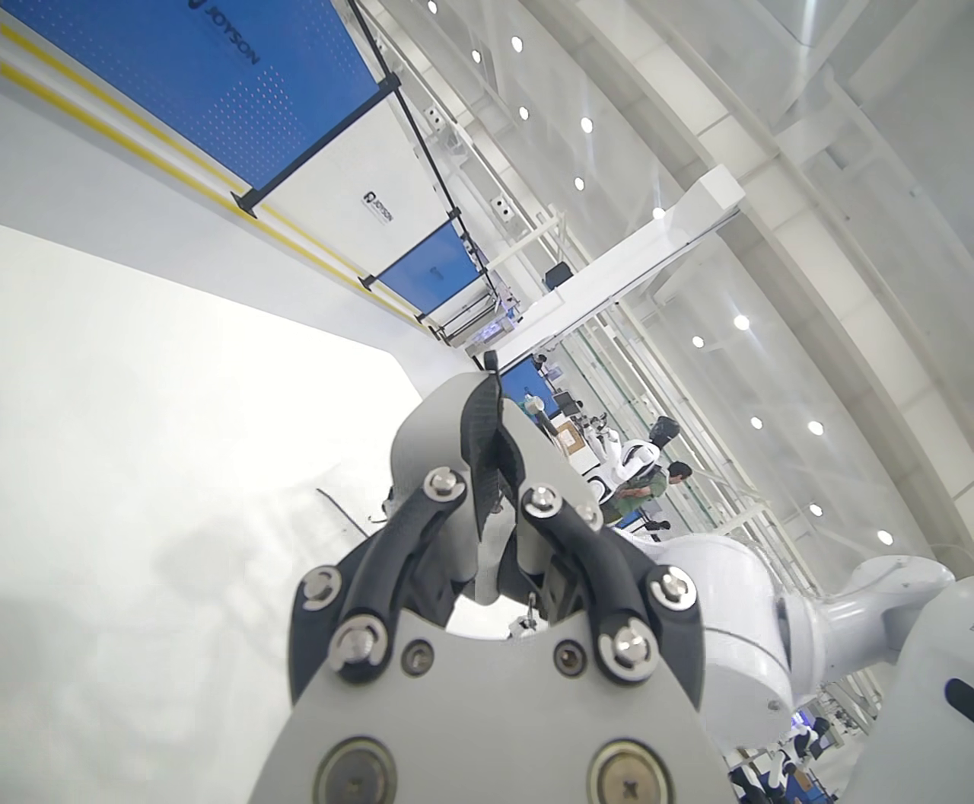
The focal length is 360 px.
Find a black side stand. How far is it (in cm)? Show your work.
Pixel: (390, 84)
Edges: (240, 207), (399, 85)
Apparent size = sqrt((399 - 240)**2 + (207 - 85)**2) = 200 px
True size ~ 117.5 cm
Depth = focal length * true size / apparent size = 360 * 117.5 / 200 = 211.5 cm
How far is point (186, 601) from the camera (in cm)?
20.3
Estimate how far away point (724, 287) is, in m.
4.37
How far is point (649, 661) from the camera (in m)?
0.06
